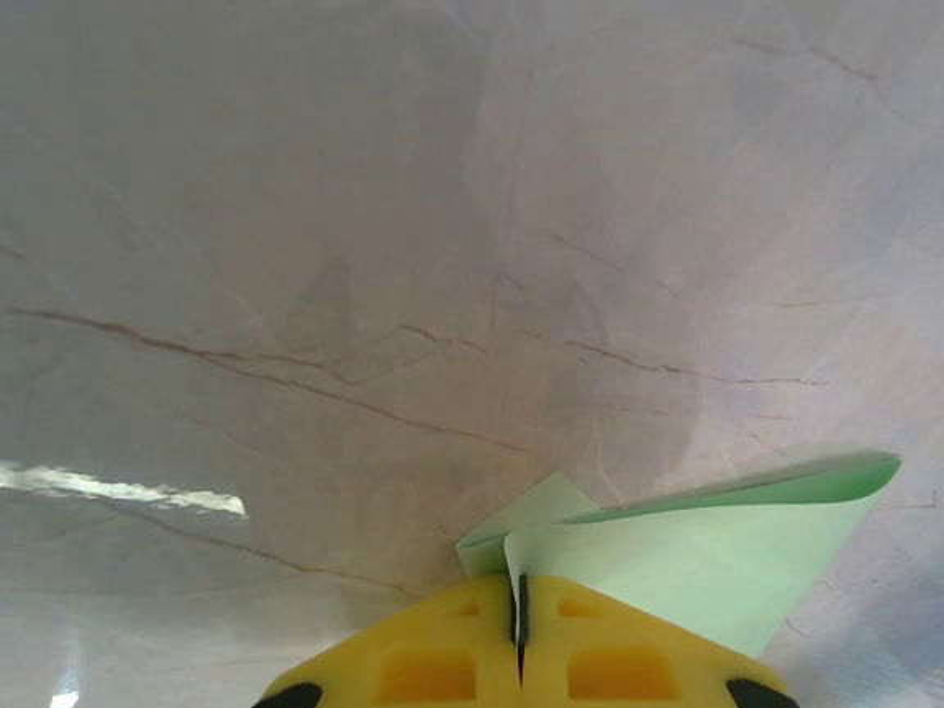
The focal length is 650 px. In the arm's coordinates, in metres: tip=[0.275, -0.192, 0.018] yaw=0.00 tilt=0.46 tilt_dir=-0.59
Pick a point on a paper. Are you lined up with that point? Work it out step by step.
Paper: pixel (715, 562)
Going straight down, the gripper lands at: (512, 592)
Gap right in the image ≈ 0.037 m
Gap up in the image ≈ -0.011 m, ignoring height (the point only appears above the landing spot because of the viewpoint)
Image right, in the arm's axes = (cos(yaw), sin(yaw)) = (cos(0.00), sin(0.00)) = (1.000, 0.000)
Image up, in the arm's axes = (-sin(yaw), cos(yaw)) = (0.000, 1.000)
Move = gap right × image right + gap up × image up = 0.037 × (1.000, 0.000) + (-0.011) × (0.000, 1.000) = (0.037, -0.011) m
New position = tip + move = (0.275, -0.192) + (0.037, -0.011) = (0.312, -0.203) m
Distance to move = √(0.037² + (-0.011)²) = 0.039 m
Lined up (within 0.02 m)? 0.039 ≥ 0.02, so no
